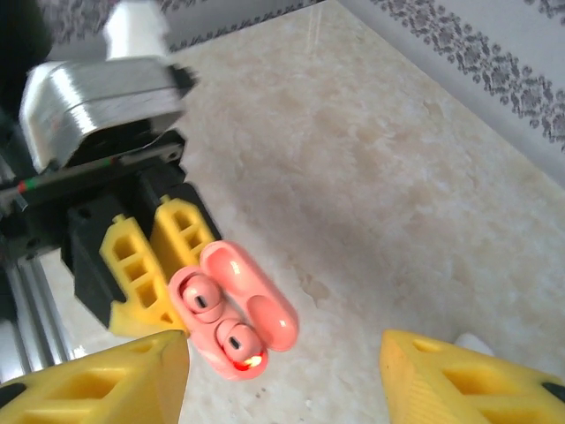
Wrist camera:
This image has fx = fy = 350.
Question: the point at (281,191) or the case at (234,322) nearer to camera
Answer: The case at (234,322) is closer to the camera.

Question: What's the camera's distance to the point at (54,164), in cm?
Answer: Around 14.9 centimetres.

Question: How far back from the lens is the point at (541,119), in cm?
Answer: It's about 53.4 centimetres away.

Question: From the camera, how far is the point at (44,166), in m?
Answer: 0.152 metres from the camera.

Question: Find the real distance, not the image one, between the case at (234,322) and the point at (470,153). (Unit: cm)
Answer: About 54.3 centimetres, straight-line.

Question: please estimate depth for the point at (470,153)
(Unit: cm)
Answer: That's 56.3 centimetres.

